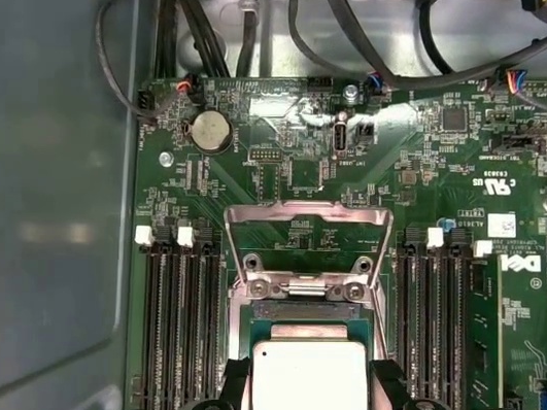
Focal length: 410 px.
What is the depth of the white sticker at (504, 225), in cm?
19.0
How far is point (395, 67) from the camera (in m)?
0.221
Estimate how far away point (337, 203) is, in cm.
19.7
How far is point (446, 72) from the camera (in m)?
0.209
